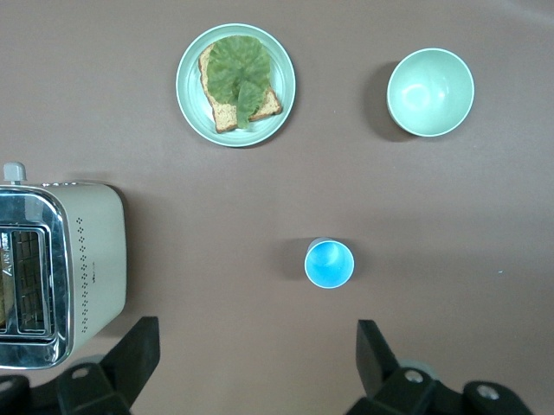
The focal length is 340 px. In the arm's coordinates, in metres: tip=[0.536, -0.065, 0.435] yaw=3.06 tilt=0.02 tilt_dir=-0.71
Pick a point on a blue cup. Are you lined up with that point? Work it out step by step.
Blue cup: at (330, 259)
Where the gripper would land: (279, 227)
Offset right in the picture: about 0.089 m
Offset up in the picture: about -0.056 m
Picture right, in the arm's axes = (cos(yaw), sin(yaw)) = (cos(3.06), sin(3.06)) = (-0.997, 0.082)
Picture up, in the arm's axes = (-sin(yaw), cos(yaw)) = (-0.082, -0.997)
Move = offset right * picture right + offset up * picture up = 0.089 * (-0.997, 0.082) + (-0.056) * (-0.082, -0.997) = (-0.084, 0.063) m
Target = tip + move = (0.536, -0.065) + (-0.084, 0.063) = (0.452, -0.002) m
Distance to move = sqrt((-0.084)^2 + 0.063^2) = 0.105 m
Lined up (within 0.02 m)? 0.105 >= 0.02, so no
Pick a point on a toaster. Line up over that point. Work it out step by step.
Toaster: at (62, 229)
Where the gripper would land: (279, 227)
Offset right in the picture: about -0.279 m
Offset up in the picture: about 0.023 m
Picture right, in the arm's axes = (cos(yaw), sin(yaw)) = (cos(3.06), sin(3.06)) = (-0.997, 0.082)
Picture up, in the arm's axes = (-sin(yaw), cos(yaw)) = (-0.082, -0.997)
Move = offset right * picture right + offset up * picture up = -0.279 * (-0.997, 0.082) + 0.023 * (-0.082, -0.997) = (0.276, -0.046) m
Target = tip + move = (0.536, -0.065) + (0.276, -0.046) = (0.812, -0.111) m
Distance to move = sqrt(0.276^2 + (-0.046)^2) = 0.280 m
Lined up to begin with (within 0.02 m)? 0.280 >= 0.02, so no
